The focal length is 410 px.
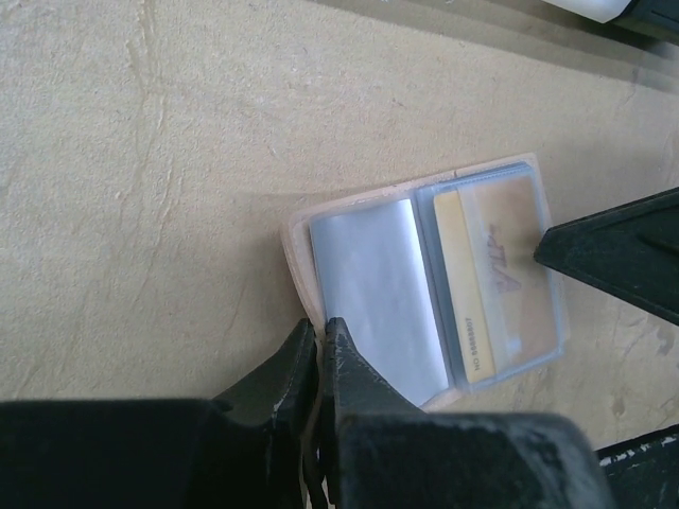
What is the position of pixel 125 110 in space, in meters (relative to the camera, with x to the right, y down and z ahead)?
(-0.072, -0.048, 0.133)

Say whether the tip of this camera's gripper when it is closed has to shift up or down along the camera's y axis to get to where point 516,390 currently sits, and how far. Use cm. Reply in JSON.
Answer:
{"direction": "down", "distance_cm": 4.5}

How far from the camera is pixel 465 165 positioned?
0.198m

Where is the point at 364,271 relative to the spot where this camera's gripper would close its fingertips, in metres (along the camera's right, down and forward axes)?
(0.016, -0.019, 0.016)

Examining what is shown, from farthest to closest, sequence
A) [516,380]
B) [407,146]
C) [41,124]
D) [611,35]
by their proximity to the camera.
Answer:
[611,35] → [516,380] → [407,146] → [41,124]

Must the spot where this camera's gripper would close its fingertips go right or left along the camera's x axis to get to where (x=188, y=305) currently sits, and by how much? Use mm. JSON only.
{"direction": "left", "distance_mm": 46}

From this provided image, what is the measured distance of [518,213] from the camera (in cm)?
20.1

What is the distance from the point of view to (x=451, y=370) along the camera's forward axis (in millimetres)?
184

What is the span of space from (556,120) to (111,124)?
0.218m

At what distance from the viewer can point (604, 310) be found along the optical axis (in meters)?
0.249

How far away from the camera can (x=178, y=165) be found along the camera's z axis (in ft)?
0.463

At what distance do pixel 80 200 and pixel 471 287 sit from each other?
155 millimetres

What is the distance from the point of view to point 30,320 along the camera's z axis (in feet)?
0.403

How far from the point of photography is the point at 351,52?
0.170 metres

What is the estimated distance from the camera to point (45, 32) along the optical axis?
124 mm

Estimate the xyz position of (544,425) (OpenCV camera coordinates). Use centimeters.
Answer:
(1.6, 1.3, 3.2)

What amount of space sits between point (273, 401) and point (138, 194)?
0.094 metres

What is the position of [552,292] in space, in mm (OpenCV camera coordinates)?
(111, 18, 220)

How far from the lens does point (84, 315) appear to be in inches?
5.08

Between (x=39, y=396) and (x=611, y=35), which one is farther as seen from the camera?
(x=611, y=35)

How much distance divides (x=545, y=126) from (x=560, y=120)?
0.014 meters

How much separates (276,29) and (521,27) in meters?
0.137

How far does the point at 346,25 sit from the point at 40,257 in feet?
0.461

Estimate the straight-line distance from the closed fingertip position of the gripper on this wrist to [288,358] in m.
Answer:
0.047

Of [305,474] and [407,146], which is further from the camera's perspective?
[407,146]

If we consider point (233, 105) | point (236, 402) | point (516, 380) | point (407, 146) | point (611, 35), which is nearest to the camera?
point (236, 402)
